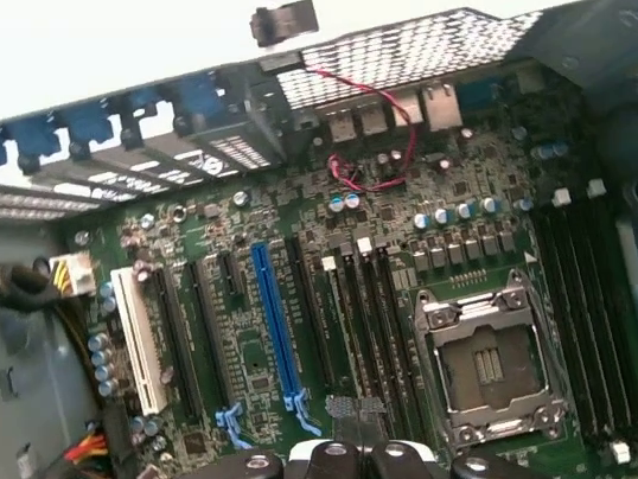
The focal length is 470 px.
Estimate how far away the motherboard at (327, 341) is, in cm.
27.8
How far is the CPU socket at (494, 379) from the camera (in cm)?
27.6
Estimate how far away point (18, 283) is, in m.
0.229
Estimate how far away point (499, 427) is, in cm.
27.2
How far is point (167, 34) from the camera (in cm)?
13.1
